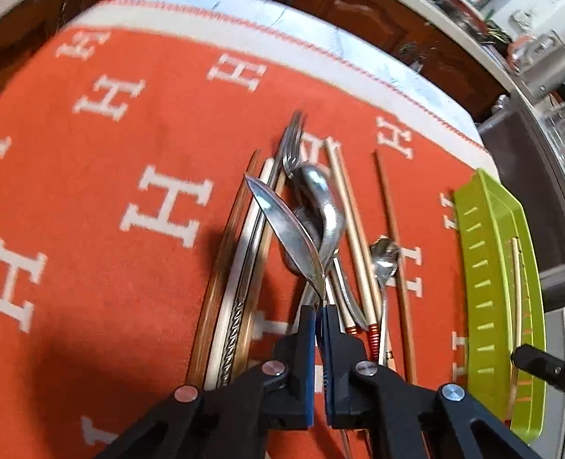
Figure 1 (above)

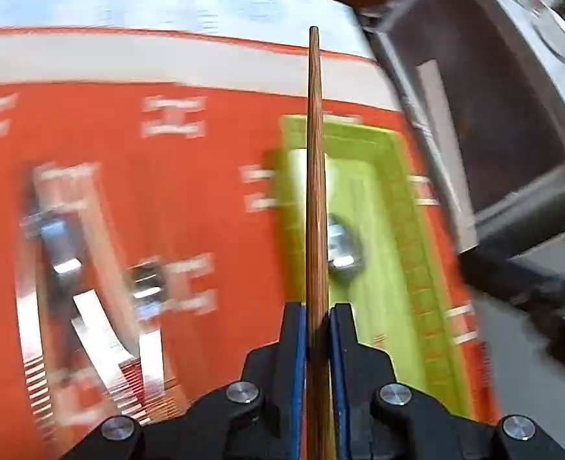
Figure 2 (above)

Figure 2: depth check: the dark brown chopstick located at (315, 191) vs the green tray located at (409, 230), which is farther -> The green tray
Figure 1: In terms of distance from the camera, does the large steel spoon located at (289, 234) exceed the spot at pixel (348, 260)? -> No
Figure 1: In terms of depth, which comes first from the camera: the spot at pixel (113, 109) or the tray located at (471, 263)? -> The spot at pixel (113, 109)
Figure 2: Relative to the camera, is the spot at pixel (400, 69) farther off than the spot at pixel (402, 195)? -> Yes
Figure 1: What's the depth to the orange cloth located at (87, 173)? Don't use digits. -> Thirteen centimetres
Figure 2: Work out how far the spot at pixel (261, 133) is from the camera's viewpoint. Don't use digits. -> Thirty-five centimetres
